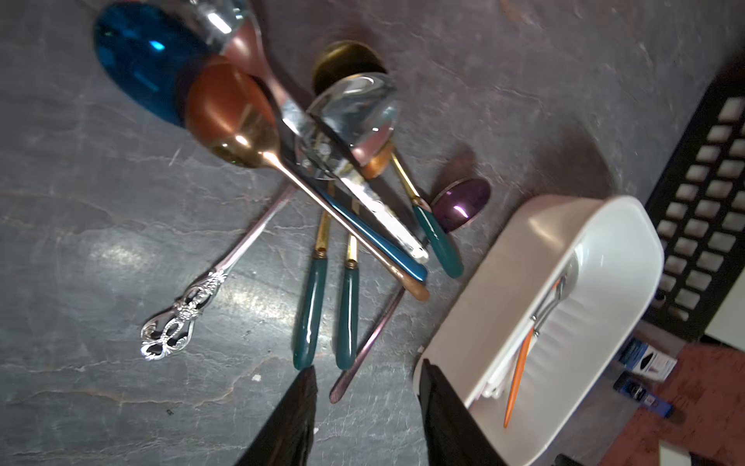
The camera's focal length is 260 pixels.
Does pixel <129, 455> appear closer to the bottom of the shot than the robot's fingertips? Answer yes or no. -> Yes.
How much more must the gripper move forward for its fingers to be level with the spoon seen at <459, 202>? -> 11.4 cm forward.
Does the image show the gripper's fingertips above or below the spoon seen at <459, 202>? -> Below.
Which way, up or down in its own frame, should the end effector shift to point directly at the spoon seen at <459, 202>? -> Up.
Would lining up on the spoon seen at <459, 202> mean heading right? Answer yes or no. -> Yes
